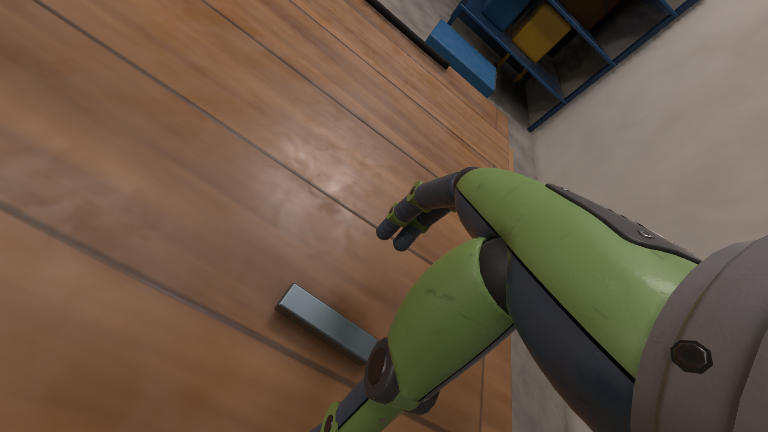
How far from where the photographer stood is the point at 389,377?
93 millimetres

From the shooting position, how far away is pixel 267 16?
377 millimetres

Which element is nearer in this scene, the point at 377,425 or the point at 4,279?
the point at 377,425

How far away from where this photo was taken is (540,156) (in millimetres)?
3079

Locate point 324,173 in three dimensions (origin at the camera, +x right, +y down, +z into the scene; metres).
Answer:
(-0.062, -0.044, 0.294)

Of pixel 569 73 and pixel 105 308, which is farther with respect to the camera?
pixel 569 73

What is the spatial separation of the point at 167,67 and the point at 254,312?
23.7cm

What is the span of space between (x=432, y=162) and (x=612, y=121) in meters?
2.894

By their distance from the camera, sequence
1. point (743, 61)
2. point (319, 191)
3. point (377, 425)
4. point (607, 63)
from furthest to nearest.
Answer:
point (607, 63) > point (743, 61) > point (319, 191) > point (377, 425)

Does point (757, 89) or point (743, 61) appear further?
point (743, 61)

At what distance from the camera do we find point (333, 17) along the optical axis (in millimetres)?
474

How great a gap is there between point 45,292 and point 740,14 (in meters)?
3.573

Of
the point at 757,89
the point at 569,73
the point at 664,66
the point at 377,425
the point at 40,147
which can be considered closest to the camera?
the point at 377,425

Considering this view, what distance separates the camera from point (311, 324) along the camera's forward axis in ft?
0.653

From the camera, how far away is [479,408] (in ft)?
0.830

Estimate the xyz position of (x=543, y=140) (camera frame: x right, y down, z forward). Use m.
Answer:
(1.813, -0.858, 3.213)

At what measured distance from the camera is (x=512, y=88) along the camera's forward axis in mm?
4129

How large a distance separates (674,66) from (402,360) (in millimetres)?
3354

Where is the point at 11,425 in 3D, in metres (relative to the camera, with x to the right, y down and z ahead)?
(-0.166, 0.093, 0.126)

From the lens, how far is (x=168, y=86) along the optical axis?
0.817ft

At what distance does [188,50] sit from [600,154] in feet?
9.496

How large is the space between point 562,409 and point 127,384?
6.423ft

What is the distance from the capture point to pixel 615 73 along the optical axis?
2.806 metres
